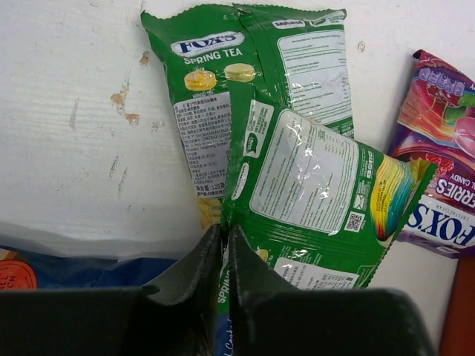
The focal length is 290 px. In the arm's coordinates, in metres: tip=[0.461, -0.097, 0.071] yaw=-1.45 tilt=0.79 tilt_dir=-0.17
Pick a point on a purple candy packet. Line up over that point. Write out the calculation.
Purple candy packet: at (445, 170)
Where the gripper would land: (213, 214)
Offset right in the picture ≈ 0.180 m
Offset up in the picture ≈ 0.025 m
Picture right, in the arm's axes = (cos(yaw), sin(yaw)) = (cos(-1.45), sin(-1.45)) = (0.121, -0.993)
Picture up, in the arm's axes = (-sin(yaw), cos(yaw)) = (0.993, 0.121)
Move = offset right · picture right + offset up · picture up = 0.180 · (0.121, -0.993) + 0.025 · (0.993, 0.121) = (0.047, -0.176) m
Target = tip + move = (0.461, -0.097) + (0.047, -0.176) = (0.508, -0.273) m
Distance to move = √(0.047² + (-0.176)²) = 0.182 m
Lined up before moving (within 0.02 m)? 0.182 ≥ 0.02, so no
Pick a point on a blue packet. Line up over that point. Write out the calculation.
Blue packet: at (82, 271)
Where the gripper would land: (213, 214)
Offset right in the picture ≈ -0.075 m
Offset up in the picture ≈ -0.029 m
Picture right, in the arm's axes = (cos(yaw), sin(yaw)) = (cos(-1.45), sin(-1.45)) = (0.121, -0.993)
Picture up, in the arm's axes = (-sin(yaw), cos(yaw)) = (0.993, 0.121)
Move = offset right · picture right + offset up · picture up = -0.075 · (0.121, -0.993) + (-0.029) · (0.993, 0.121) = (-0.038, 0.071) m
Target = tip + move = (0.461, -0.097) + (-0.038, 0.071) = (0.423, -0.026) m
Distance to move = √((-0.038)² + 0.071²) = 0.081 m
Lined up before moving (within 0.02 m)? 0.081 ≥ 0.02, so no
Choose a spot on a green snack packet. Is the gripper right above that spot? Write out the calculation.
Green snack packet: at (319, 185)
Where the gripper would land: (213, 214)
Offset right in the picture ≈ 0.051 m
Offset up in the picture ≈ 0.021 m
Picture right, in the arm's axes = (cos(yaw), sin(yaw)) = (cos(-1.45), sin(-1.45)) = (0.121, -0.993)
Picture up, in the arm's axes = (-sin(yaw), cos(yaw)) = (0.993, 0.121)
Move = offset right · picture right + offset up · picture up = 0.051 · (0.121, -0.993) + 0.021 · (0.993, 0.121) = (0.027, -0.048) m
Target = tip + move = (0.461, -0.097) + (0.027, -0.048) = (0.488, -0.145) m
Distance to move = √(0.027² + (-0.048)²) = 0.055 m
Lined up (within 0.02 m)? 0.055 ≥ 0.02, so no
